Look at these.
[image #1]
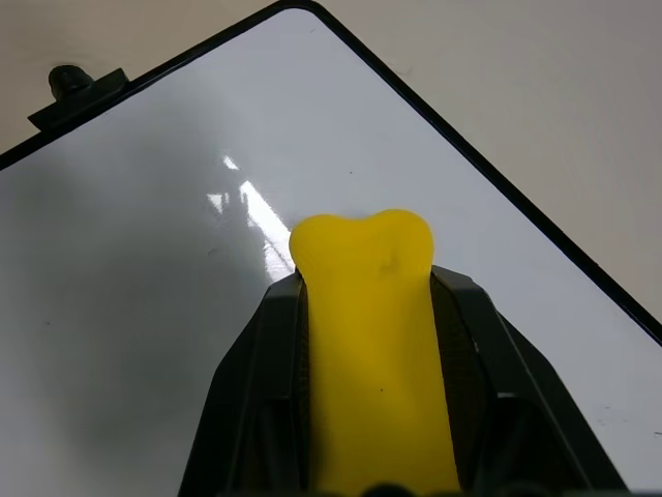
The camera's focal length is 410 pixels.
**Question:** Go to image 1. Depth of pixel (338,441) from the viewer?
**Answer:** Roughly 3.2 inches.

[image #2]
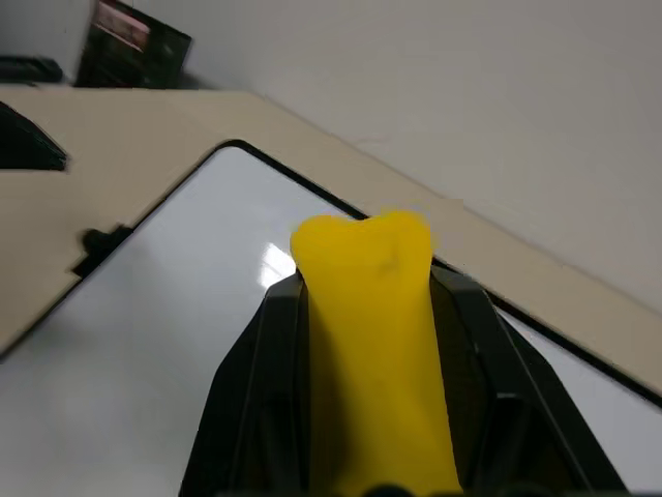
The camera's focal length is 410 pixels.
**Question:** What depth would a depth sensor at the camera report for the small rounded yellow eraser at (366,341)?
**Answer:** Approximately 3.4 inches.

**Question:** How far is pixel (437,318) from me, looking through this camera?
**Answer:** Estimated at 3.5 inches.

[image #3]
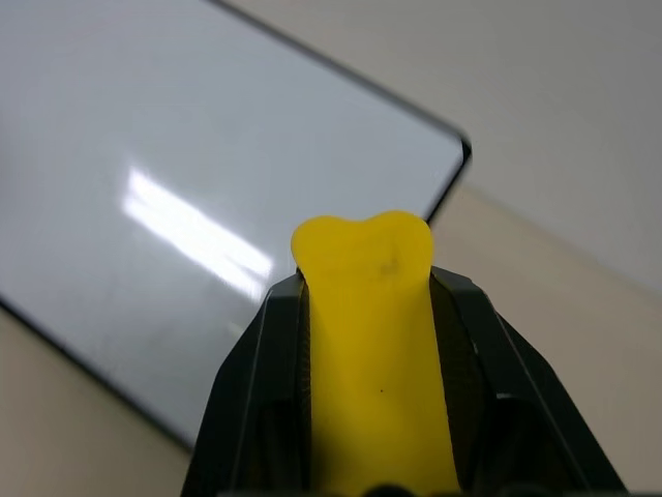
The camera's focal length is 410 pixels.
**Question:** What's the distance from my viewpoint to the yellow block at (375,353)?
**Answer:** 3.4 inches.

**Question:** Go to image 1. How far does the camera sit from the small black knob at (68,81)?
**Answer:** 4.7 inches or so.

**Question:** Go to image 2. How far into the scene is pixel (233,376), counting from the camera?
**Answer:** I'd say 2.6 inches.

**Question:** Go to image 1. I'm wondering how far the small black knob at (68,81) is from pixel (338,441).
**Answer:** Close to 4.9 inches.

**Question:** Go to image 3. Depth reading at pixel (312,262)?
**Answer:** The depth is 3.7 inches.

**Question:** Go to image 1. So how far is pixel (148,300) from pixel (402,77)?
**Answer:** I get 4.0 inches.

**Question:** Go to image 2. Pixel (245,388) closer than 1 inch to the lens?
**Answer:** Nope.

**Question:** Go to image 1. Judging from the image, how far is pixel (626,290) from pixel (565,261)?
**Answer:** About 0.7 inches, straight-line.

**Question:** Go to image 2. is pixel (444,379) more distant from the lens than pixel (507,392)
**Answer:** Yep.

